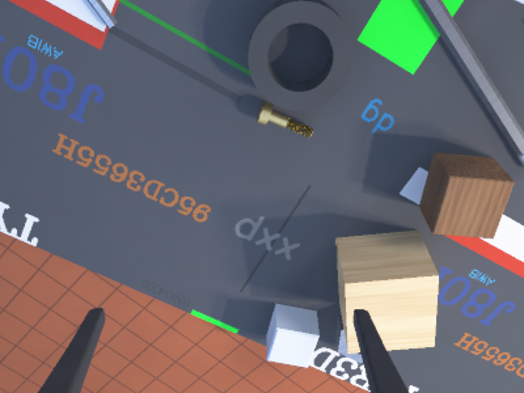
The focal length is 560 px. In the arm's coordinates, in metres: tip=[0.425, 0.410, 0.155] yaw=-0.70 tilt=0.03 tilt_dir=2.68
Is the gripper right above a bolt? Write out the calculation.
Bolt: pixel (282, 121)
Spot straight below the gripper: (249, 116)
Gap right in the picture ~ 0.018 m
Gap up in the picture ~ 0.001 m
Picture right, in the arm's axes = (cos(yaw), sin(yaw)) = (cos(-0.70), sin(-0.70)) = (0.765, -0.644)
Picture up, in the arm's axes = (-sin(yaw), cos(yaw)) = (0.644, 0.765)
Move = gap right * picture right + gap up * picture up = 0.018 * (0.765, -0.644) + 0.001 * (0.644, 0.765) = (0.014, -0.011) m
Goal = tip + move = (0.425, 0.410) + (0.014, -0.011) = (0.439, 0.399) m
Distance to move = sqrt(0.014**2 + (-0.011)**2) = 0.018 m
Lined up (within 0.02 m)? 0.018 < 0.02, so yes
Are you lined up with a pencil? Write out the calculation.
Pencil: pixel (468, 60)
Spot straight below the gripper: (249, 116)
Gap right in the picture ~ 0.111 m
Gap up in the picture ~ 0.033 m
Picture right, in the arm's axes = (cos(yaw), sin(yaw)) = (cos(-0.70), sin(-0.70)) = (0.765, -0.644)
Picture up, in the arm's axes = (-sin(yaw), cos(yaw)) = (0.644, 0.765)
Move = gap right * picture right + gap up * picture up = 0.111 * (0.765, -0.644) + 0.033 * (0.644, 0.765) = (0.106, -0.046) m
Goal = tip + move = (0.425, 0.410) + (0.106, -0.046) = (0.531, 0.364) m
Distance to move = sqrt(0.106**2 + (-0.046)**2) = 0.116 m
Lined up (within 0.02 m)? 0.116 >= 0.02, so no
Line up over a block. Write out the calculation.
Block: pixel (292, 336)
Spot straight below the gripper: (249, 116)
Gap right in the picture ~ 0.029 m
Gap up in the picture ~ -0.130 m
Picture right, in the arm's axes = (cos(yaw), sin(yaw)) = (cos(-0.70), sin(-0.70)) = (0.765, -0.644)
Picture up, in the arm's axes = (-sin(yaw), cos(yaw)) = (0.644, 0.765)
Move = gap right * picture right + gap up * picture up = 0.029 * (0.765, -0.644) + (-0.130) * (0.644, 0.765) = (-0.062, -0.118) m
Goal = tip + move = (0.425, 0.410) + (-0.062, -0.118) = (0.363, 0.292) m
Distance to move = sqrt((-0.062)**2 + (-0.118)**2) = 0.133 m
Lined up to begin with (within 0.02 m)? 0.133 >= 0.02, so no
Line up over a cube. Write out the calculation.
Cube: pixel (388, 288)
Spot straight below the gripper: (249, 116)
Gap right in the picture ~ 0.078 m
Gap up in the picture ~ -0.077 m
Picture right, in the arm's axes = (cos(yaw), sin(yaw)) = (cos(-0.70), sin(-0.70)) = (0.765, -0.644)
Picture up, in the arm's axes = (-sin(yaw), cos(yaw)) = (0.644, 0.765)
Move = gap right * picture right + gap up * picture up = 0.078 * (0.765, -0.644) + (-0.077) * (0.644, 0.765) = (0.010, -0.109) m
Goal = tip + move = (0.425, 0.410) + (0.010, -0.109) = (0.435, 0.301) m
Distance to move = sqrt(0.010**2 + (-0.109)**2) = 0.109 m
Lined up to begin with (within 0.02 m)? 0.109 >= 0.02, so no
